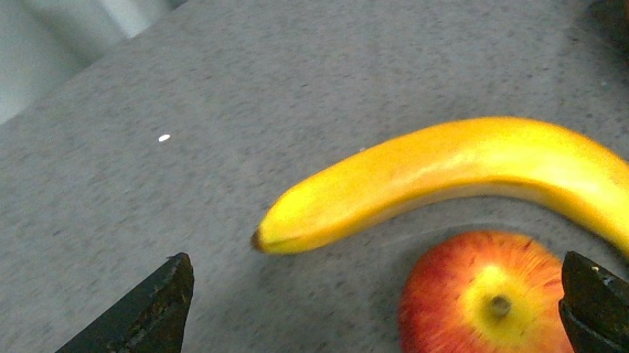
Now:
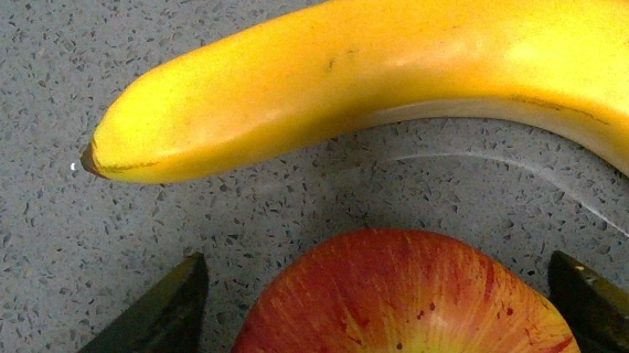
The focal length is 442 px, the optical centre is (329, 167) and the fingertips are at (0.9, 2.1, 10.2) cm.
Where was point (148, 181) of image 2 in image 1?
[291, 251]
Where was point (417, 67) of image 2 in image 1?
[438, 170]
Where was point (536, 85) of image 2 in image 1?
[505, 174]
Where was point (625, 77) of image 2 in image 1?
[551, 165]
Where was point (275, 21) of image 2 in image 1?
[358, 154]
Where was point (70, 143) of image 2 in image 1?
[229, 238]
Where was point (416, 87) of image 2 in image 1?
[439, 181]
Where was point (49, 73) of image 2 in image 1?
[211, 196]
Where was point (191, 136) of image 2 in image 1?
[319, 220]
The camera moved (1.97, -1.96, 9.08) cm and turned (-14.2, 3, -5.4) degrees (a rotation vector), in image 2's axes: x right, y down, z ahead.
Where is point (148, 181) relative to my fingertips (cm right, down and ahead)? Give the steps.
Match in image 1: (291, 251)
Lens distortion: small
Without the rotation = (291, 251) rotated by (14.2, -3, 5.4) degrees = (266, 136)
Parallax in x = 266 - 148 = 118 px
Pixels from centre = 266 - 329 = -63 px
Depth = (focal length * move right - pixels from centre * move ahead) / parallax = (442 * 1.97 - (-63) * 9.08) / 118 = (870.74 - (-572.04)) / 118 = 1442.78 / 118 = 12.2 cm
Right of the camera = (x - centre x) * depth / focal length = (148 - 329) * 12.2 / 442 = -5.0 cm
Down from the camera = (y - centre y) * depth / focal length = (181 - 167) * 12.2 / 442 = 0.4 cm
From the fingertips = (right, down, depth) - fingertips = (-5.0, 0.4, 12.2) - (0.9, 2.1, 10.2) = (-5.9, -1.7, 2.0) cm
Between the fingers? no
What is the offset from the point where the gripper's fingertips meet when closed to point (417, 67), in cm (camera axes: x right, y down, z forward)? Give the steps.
Match in image 1: (438, 170)
Lens distortion: small
Without the rotation = (438, 170) rotated by (14.2, -3, 5.4) degrees = (421, 69)
Parallax in x = 421 - 417 = 4 px, too small to triangulate
Estimated depth ~ 10.7 cm
Right of the camera = (x - centre x) * depth / focal length = (417 - 329) * 10.7 / 442 = 2.1 cm
Down from the camera = (y - centre y) * depth / focal length = (67 - 167) * 10.7 / 442 = -2.4 cm
From the fingertips = (right, down, depth) - fingertips = (2.1, -2.4, 10.7) - (0.9, 2.1, 10.2) = (1.2, -4.5, 0.5) cm
Between the fingers? no
